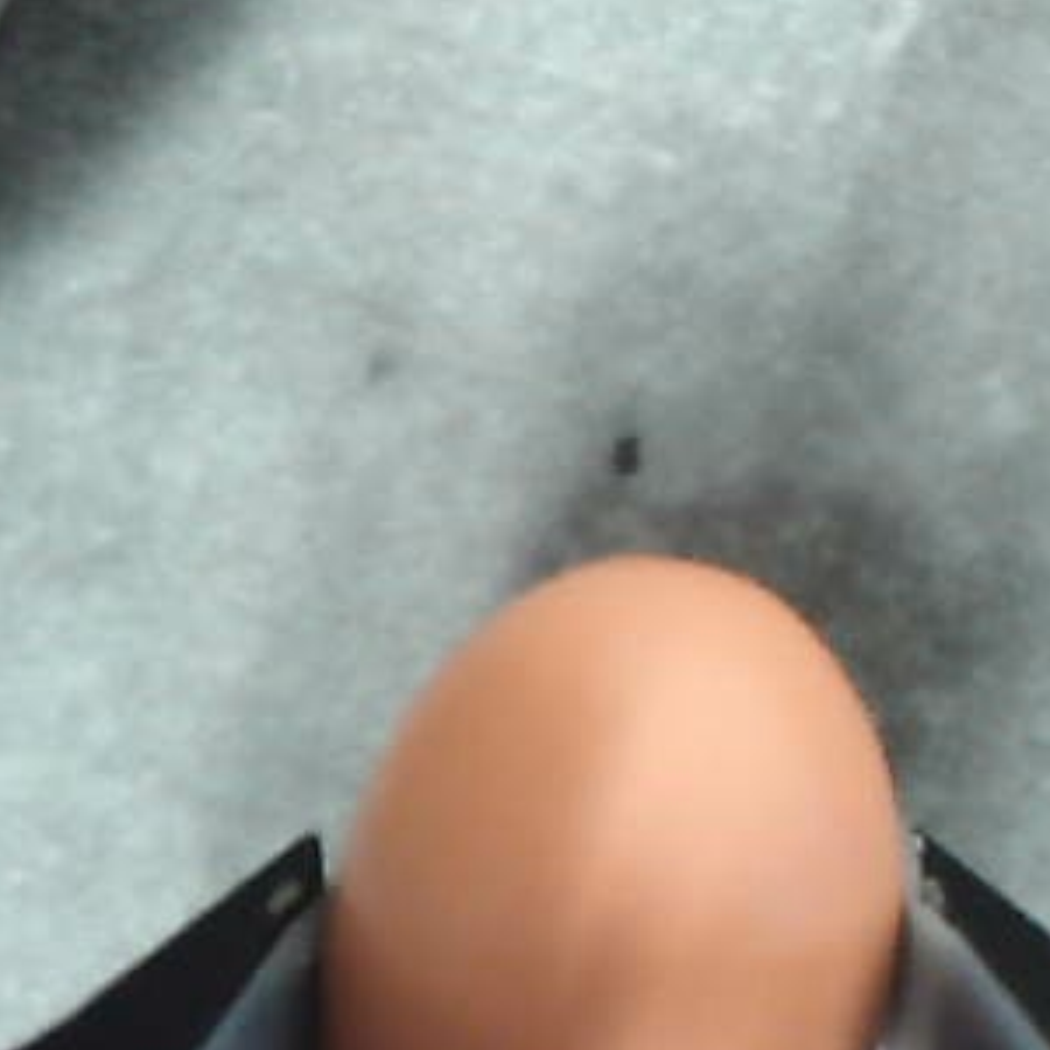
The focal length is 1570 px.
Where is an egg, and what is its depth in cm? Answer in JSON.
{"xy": [617, 911], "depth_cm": 9.9}
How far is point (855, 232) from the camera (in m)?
0.140
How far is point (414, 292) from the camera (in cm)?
14.5
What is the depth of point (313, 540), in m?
0.147
